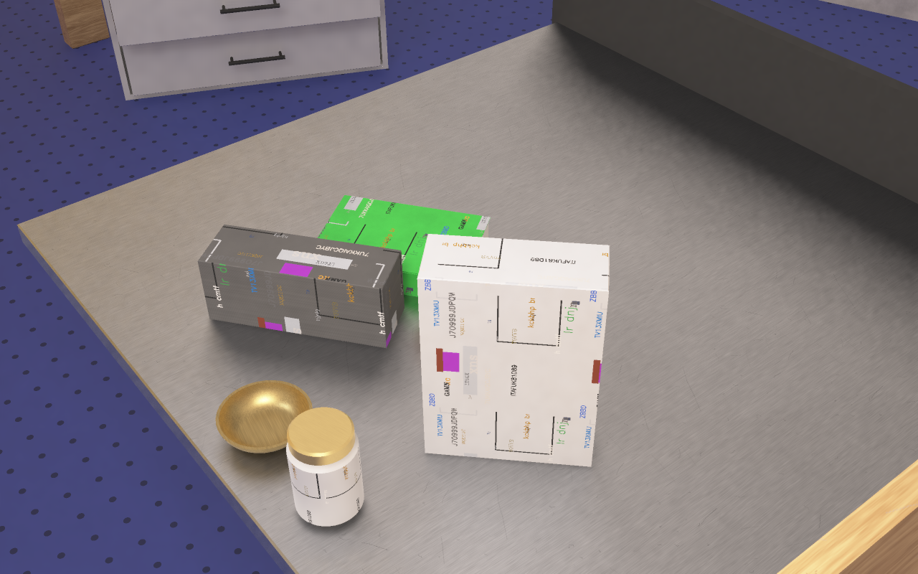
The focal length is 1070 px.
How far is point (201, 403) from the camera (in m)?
1.069
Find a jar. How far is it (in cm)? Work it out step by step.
Pixel: (325, 466)
Opposite edges: (317, 407), (332, 525)
Size in the image = sqrt((332 - 317)^2 + (525 - 407)^2) = 119 px
Physical size: about 10.6 cm
Depth = focal length * physical size / size in the image = 1070 * 10.6 / 119 = 95.3 cm
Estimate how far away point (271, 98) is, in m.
2.854
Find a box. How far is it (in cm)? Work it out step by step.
Pixel: (511, 347)
Opposite edges: (420, 344), (602, 356)
Size in the image = sqrt((602 - 420)^2 + (356 - 344)^2) = 182 px
Physical size: about 15.6 cm
Depth = focal length * physical size / size in the image = 1070 * 15.6 / 182 = 91.7 cm
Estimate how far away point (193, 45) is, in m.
2.794
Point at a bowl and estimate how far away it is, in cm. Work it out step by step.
Pixel: (260, 415)
Opposite edges: (237, 447), (283, 381)
Size in the image = sqrt((283 - 237)^2 + (447 - 381)^2) = 80 px
Physical size: about 8.0 cm
Depth = focal length * physical size / size in the image = 1070 * 8.0 / 80 = 107.0 cm
